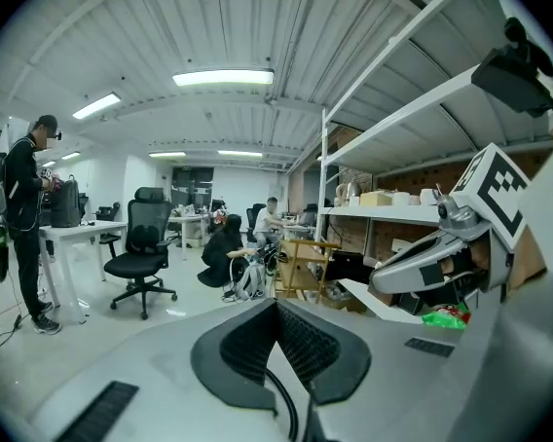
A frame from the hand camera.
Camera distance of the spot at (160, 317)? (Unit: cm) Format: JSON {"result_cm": 90.6}
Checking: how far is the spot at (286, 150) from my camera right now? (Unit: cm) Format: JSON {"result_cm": 409.3}
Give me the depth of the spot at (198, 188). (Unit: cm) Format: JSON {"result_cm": 457.2}
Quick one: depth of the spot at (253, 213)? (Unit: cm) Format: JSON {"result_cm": 313.4}
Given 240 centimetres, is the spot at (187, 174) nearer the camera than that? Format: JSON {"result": false}
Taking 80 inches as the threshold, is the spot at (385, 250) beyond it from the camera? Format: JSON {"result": false}
